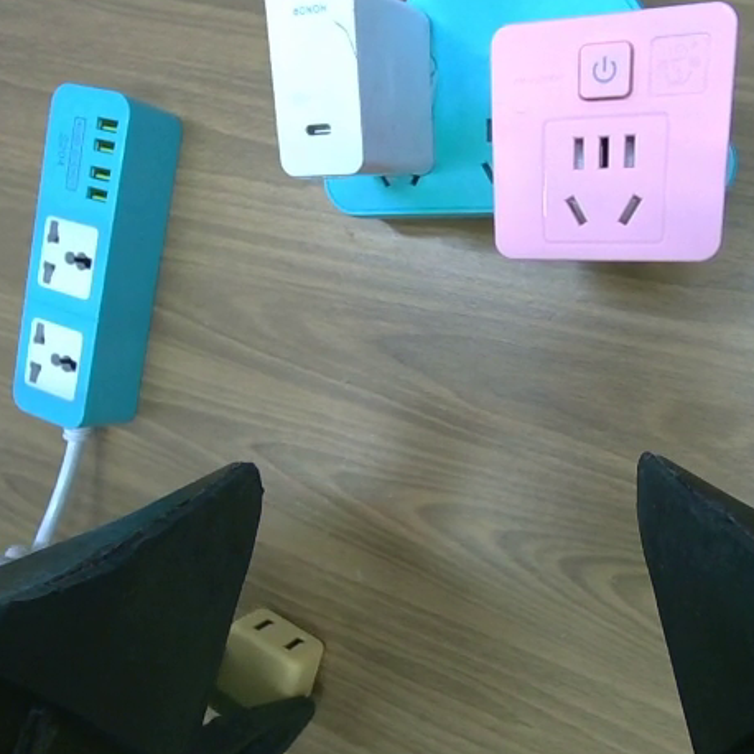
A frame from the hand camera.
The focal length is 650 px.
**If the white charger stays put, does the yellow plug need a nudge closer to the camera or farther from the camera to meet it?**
closer

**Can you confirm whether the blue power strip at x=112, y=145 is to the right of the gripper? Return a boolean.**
false

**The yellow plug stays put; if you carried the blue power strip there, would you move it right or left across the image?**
right

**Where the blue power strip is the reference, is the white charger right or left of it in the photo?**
right

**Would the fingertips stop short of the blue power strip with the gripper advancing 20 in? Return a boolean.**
false

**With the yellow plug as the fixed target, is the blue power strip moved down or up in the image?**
down

